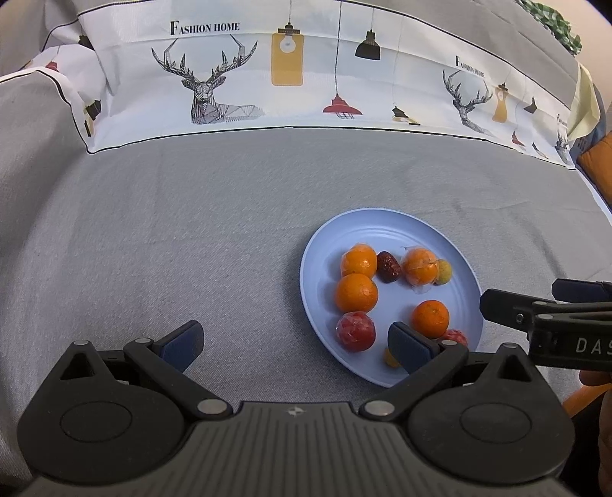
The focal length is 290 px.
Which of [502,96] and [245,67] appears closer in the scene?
[245,67]

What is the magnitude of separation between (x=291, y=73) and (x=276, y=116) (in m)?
0.111

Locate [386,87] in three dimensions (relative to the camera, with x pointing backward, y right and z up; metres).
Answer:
(-0.506, 0.186, 0.355)

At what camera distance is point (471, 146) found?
19.81 inches

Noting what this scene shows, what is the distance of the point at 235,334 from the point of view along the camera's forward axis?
0.227 metres

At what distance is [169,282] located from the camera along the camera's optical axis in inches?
9.61

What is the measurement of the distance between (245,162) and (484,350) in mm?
367

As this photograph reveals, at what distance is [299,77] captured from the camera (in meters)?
0.462

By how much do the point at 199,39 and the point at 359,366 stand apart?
0.546 meters

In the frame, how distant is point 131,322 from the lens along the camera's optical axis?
8.42 inches

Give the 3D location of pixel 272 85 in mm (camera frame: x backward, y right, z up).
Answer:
(-454, -48, 312)

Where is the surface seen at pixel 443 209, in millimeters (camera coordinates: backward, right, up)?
(-360, 204, 64)

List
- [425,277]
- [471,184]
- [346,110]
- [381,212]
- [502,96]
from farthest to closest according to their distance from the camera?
[502,96], [346,110], [471,184], [381,212], [425,277]

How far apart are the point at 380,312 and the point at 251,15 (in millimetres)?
521

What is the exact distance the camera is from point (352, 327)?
218 mm

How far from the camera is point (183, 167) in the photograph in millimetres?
337

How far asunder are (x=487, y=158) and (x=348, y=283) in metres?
0.499

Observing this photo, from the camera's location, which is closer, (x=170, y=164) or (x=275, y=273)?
(x=275, y=273)

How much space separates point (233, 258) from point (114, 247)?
0.435 ft

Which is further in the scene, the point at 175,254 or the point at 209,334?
the point at 175,254

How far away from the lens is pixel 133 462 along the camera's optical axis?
0.037 metres

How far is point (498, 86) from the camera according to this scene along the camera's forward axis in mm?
528

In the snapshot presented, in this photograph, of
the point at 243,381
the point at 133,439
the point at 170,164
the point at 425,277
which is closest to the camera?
the point at 133,439
